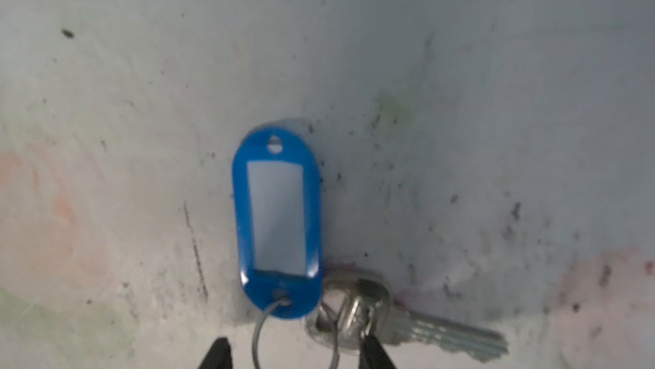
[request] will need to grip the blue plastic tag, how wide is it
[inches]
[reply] about 0.8 inches
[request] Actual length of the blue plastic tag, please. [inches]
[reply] about 1.9 inches
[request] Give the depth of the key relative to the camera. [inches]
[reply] about 3.7 inches
